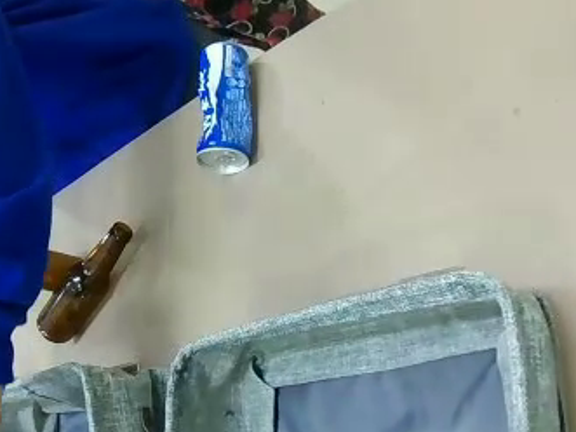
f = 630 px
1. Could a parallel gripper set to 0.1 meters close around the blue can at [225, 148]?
yes
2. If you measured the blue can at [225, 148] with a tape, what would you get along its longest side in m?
0.133 meters
